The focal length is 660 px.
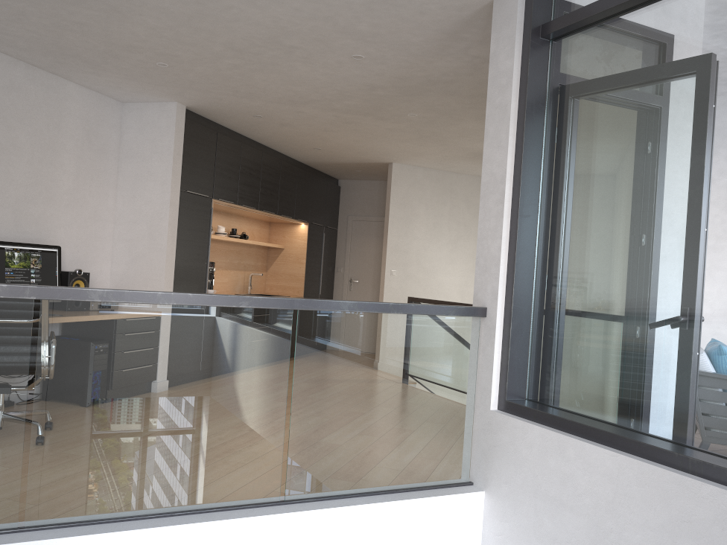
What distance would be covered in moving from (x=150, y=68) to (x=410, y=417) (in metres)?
3.52

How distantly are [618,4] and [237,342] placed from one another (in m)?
2.17

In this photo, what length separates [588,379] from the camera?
9.61ft

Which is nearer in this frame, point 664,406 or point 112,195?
point 664,406

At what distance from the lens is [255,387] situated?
2804 millimetres

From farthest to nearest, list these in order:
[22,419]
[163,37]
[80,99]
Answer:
[80,99], [163,37], [22,419]

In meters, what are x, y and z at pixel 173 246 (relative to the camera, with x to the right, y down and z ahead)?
(-1.79, -0.25, 6.22)

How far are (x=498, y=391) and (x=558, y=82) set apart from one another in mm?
1542

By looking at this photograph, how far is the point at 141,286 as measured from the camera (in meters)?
6.19

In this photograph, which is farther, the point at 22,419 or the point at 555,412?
the point at 555,412

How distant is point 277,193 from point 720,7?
6302mm

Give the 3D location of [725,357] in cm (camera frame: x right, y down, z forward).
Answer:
(130, 31, 237)

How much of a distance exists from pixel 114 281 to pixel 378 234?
15.8 ft

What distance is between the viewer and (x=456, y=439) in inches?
130

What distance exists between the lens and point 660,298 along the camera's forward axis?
263 cm

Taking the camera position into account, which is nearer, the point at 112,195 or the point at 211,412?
the point at 211,412

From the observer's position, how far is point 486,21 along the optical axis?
373 cm

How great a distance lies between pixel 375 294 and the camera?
1027 cm

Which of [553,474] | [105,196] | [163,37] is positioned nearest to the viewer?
[553,474]

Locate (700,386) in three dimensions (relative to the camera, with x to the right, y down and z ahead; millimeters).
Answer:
(1250, 421, 2453)

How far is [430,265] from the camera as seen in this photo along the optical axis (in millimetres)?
8884

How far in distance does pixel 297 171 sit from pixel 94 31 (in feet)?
15.0

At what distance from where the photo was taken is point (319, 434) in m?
2.95
